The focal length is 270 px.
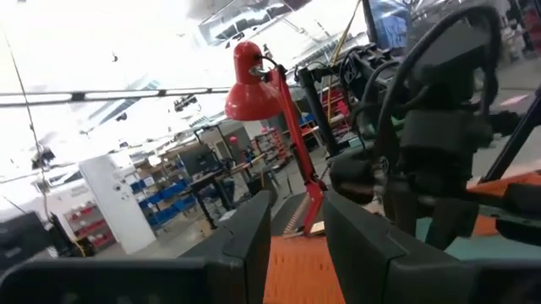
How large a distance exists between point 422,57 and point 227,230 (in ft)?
0.80

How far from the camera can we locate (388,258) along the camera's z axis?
0.06 metres

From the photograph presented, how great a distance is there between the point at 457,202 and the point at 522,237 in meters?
0.06

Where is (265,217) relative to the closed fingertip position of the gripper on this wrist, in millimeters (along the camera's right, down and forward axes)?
(-12, 0, -29)

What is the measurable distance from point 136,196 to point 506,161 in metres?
5.35

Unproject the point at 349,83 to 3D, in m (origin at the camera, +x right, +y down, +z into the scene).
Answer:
(0.152, -0.142, 0.543)

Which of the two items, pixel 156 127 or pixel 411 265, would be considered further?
pixel 156 127

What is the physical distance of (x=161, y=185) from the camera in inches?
200.40

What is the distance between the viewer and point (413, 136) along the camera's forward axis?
226 mm

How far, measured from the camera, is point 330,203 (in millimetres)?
93

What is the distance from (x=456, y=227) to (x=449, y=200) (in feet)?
0.07

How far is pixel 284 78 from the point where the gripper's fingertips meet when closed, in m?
0.39

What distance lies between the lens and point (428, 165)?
0.772ft

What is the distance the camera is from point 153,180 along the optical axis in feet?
16.58

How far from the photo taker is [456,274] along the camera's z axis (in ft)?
0.13

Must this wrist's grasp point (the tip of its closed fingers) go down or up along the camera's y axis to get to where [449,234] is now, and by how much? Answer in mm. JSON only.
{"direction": "down", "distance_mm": 49}

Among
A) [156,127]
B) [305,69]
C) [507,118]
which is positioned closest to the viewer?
[507,118]

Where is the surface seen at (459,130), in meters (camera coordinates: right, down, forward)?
(0.145, -0.019, 0.211)

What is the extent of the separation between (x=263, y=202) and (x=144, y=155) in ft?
17.64

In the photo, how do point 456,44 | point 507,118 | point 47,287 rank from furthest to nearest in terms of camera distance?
point 507,118 > point 456,44 > point 47,287

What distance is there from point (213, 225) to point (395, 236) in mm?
4204

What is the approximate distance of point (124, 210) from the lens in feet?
15.82

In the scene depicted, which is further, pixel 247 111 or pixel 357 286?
pixel 247 111

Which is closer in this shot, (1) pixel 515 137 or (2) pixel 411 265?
(2) pixel 411 265

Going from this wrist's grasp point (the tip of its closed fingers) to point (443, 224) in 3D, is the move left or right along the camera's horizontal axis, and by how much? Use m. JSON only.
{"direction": "right", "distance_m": 0.135}

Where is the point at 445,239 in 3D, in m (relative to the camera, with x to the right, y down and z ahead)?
(0.148, 0.073, 0.233)

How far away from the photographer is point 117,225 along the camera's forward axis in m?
4.75
